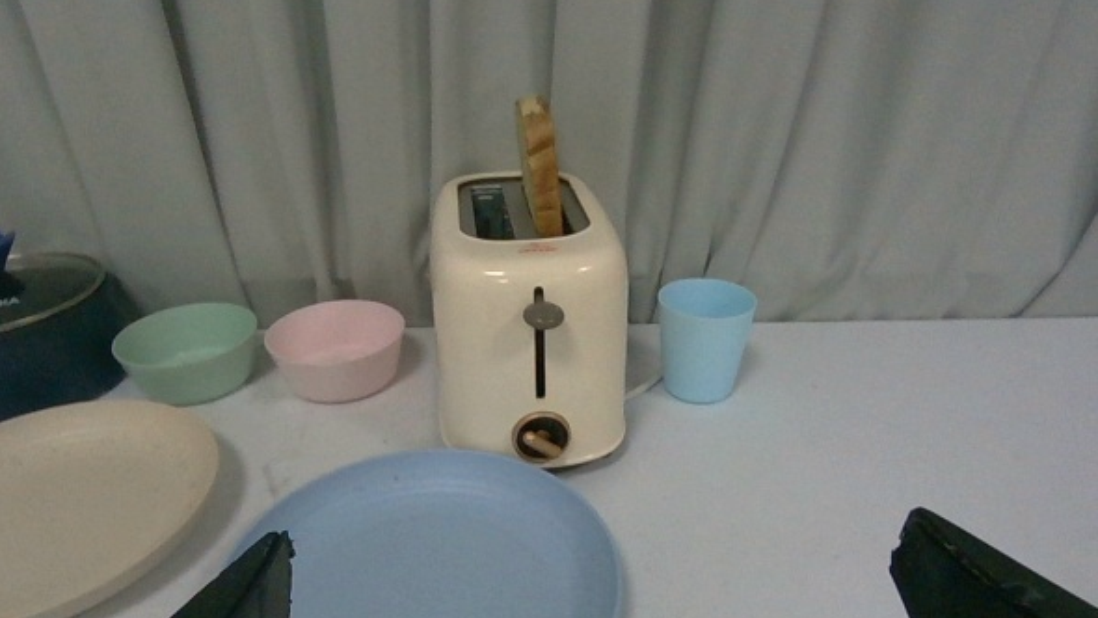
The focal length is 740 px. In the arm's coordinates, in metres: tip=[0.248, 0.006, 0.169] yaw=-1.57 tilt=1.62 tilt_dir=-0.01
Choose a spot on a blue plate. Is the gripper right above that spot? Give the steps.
Blue plate: pixel (440, 600)
Where the gripper would land: below the image
Gap right in the image ~ -0.051 m
Gap up in the image ~ 0.236 m
Image right, in the arm's axes = (cos(yaw), sin(yaw)) = (cos(-1.57), sin(-1.57)) = (0.001, -1.000)
Image up, in the arm's axes = (-sin(yaw), cos(yaw)) = (1.000, 0.001)
Move = gap right * image right + gap up * image up = -0.051 * (0.001, -1.000) + 0.236 * (1.000, 0.001) = (0.236, 0.051) m
Goal = tip + move = (0.248, 0.006) + (0.236, 0.051) = (0.484, 0.057) m
Length of the move = sqrt(0.236**2 + 0.051**2) = 0.241 m
Lined up (within 0.02 m)? 0.241 >= 0.02, so no
